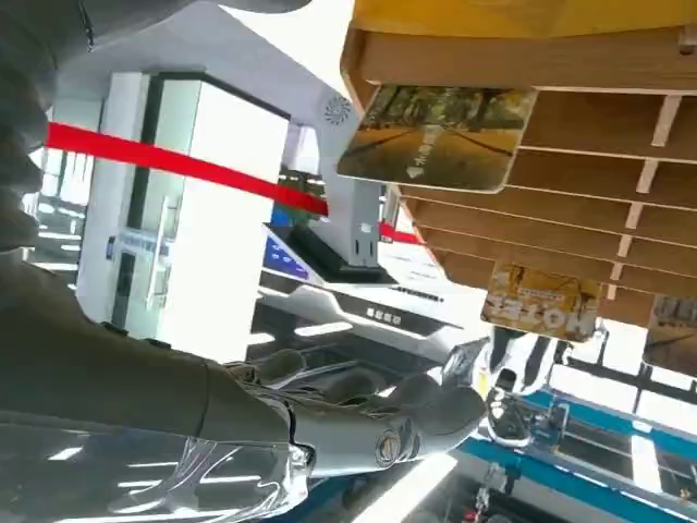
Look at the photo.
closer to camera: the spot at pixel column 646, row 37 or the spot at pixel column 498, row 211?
The spot at pixel column 646, row 37.
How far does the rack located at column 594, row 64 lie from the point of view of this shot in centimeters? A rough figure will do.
Roughly 13 cm.
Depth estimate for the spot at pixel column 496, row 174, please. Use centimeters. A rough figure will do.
Roughly 13 cm.
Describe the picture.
A dark, shiny robotic hand reaches out in a bright, tilted indoor space, near a brown slotted wooden rack holding picture cards, with a red strap and white structures behind.
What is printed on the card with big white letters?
The large letters on it appear to spell "HOTEL".
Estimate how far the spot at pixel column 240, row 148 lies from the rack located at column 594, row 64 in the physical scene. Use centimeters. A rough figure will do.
Roughly 376 cm.
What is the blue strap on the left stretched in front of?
The strap is red, not blue, and it stretches in front of a white structure with a glass door.
